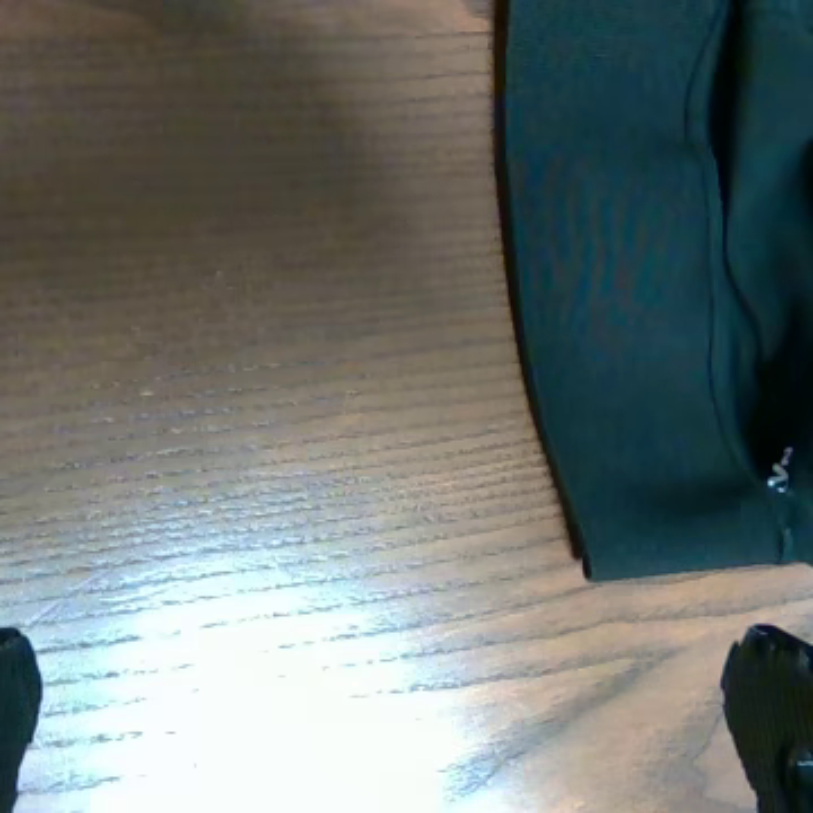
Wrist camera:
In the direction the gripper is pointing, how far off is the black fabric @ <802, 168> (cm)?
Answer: approximately 15 centimetres
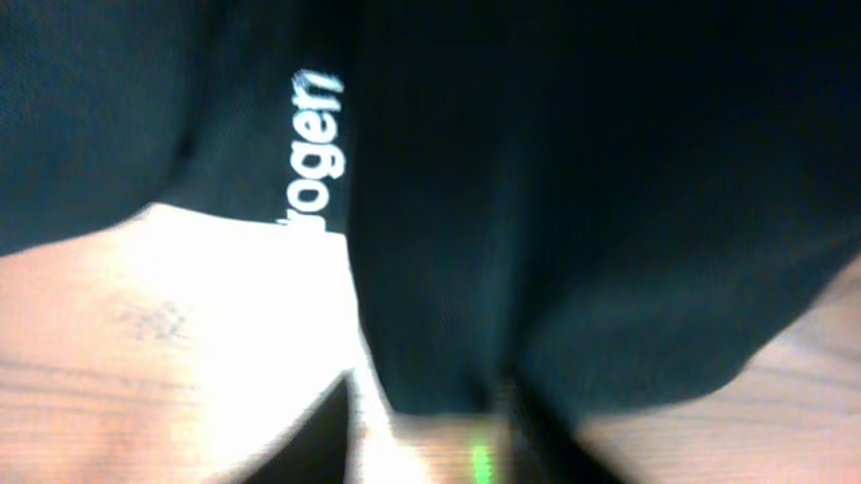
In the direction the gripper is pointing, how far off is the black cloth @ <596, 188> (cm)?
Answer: approximately 4 centimetres
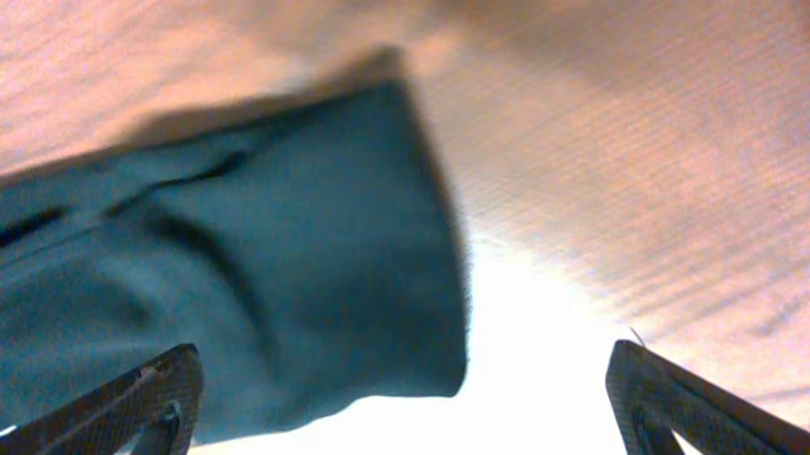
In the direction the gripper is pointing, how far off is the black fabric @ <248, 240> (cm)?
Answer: approximately 11 centimetres
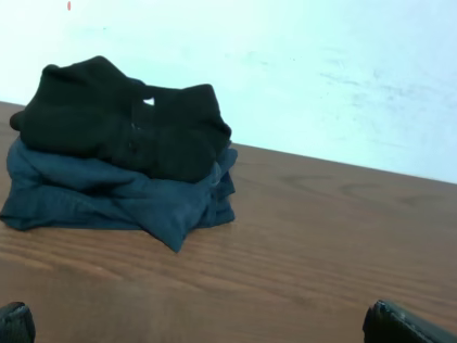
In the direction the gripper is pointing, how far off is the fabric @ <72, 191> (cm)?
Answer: approximately 24 centimetres
